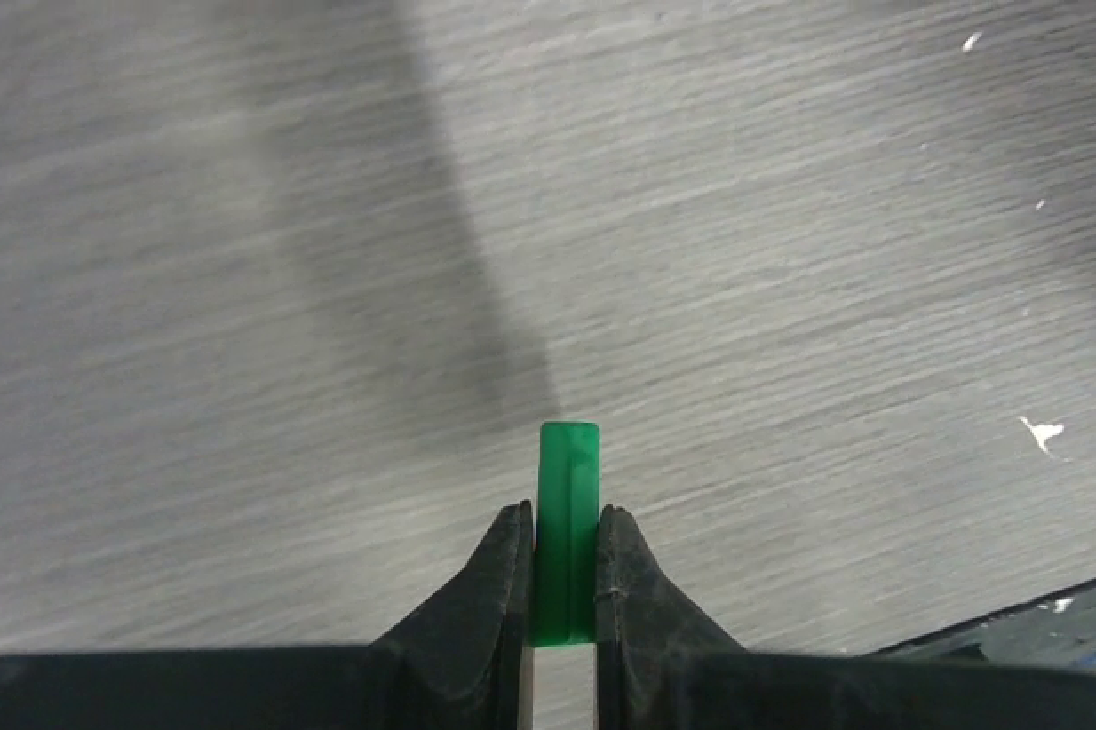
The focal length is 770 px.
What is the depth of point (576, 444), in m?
0.14
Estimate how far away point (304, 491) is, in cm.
16.3
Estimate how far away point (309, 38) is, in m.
0.11
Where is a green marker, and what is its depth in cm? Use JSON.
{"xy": [571, 439], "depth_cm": 13.8}
